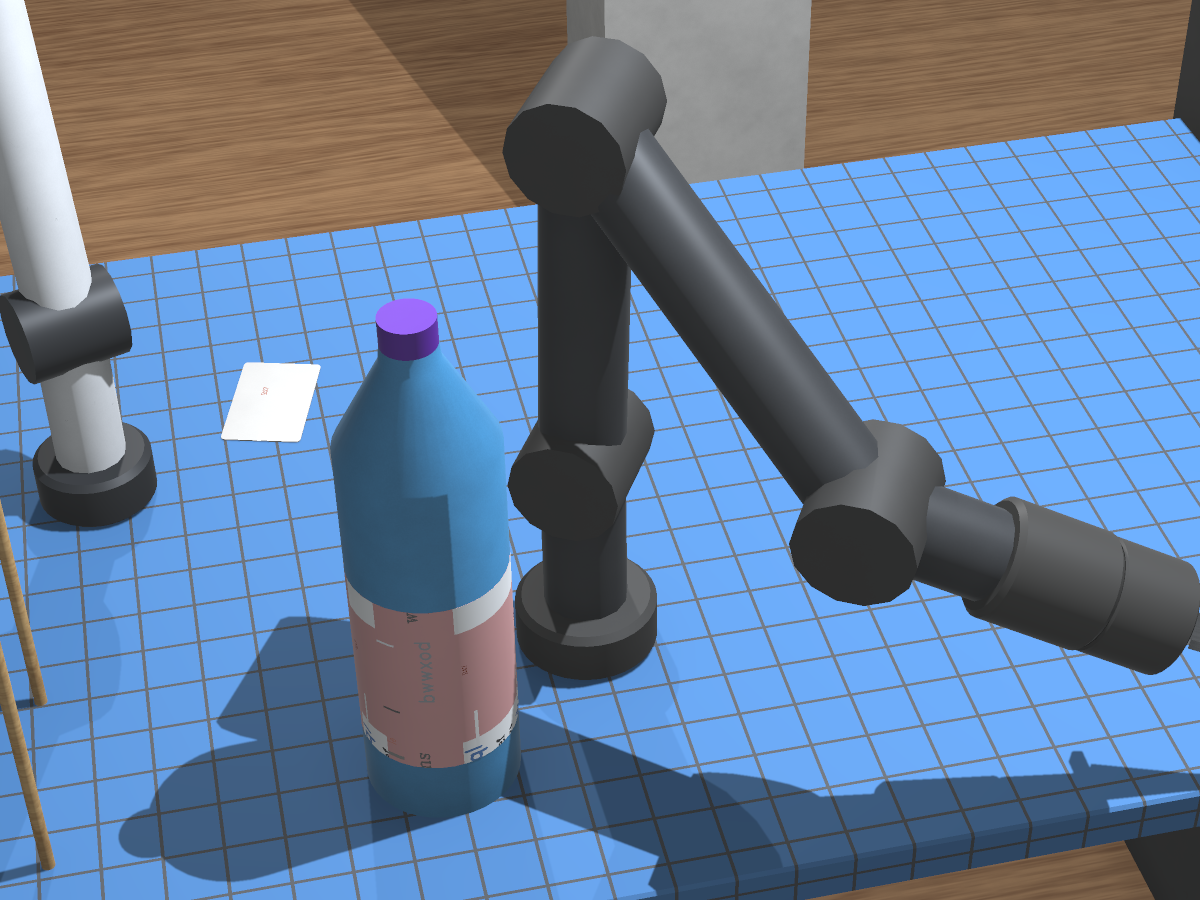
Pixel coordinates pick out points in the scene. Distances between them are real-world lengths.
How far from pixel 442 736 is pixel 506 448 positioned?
1.090 ft

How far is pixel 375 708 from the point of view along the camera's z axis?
4.096 feet

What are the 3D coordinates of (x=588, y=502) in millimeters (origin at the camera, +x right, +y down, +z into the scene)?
(-6, 29, 1281)

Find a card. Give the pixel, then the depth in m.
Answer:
[271, 402], 1.579 m

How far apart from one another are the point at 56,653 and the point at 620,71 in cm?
51.6

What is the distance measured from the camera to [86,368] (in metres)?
1.42

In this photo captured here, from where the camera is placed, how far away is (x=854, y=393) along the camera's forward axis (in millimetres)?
1577

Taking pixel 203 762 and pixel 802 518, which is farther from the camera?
pixel 203 762

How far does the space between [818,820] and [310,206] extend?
1.97 metres

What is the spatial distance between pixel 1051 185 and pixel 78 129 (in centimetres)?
186.2

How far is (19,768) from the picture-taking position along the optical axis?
3.967 feet

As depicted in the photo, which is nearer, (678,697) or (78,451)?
(678,697)

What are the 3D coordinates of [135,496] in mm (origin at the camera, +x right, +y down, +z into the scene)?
(-297, 30, 1479)

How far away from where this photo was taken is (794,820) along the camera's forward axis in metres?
1.28

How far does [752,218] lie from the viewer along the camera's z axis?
5.732 feet

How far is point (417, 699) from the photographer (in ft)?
4.03

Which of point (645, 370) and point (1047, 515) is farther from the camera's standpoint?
point (645, 370)

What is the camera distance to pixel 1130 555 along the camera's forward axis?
1180mm
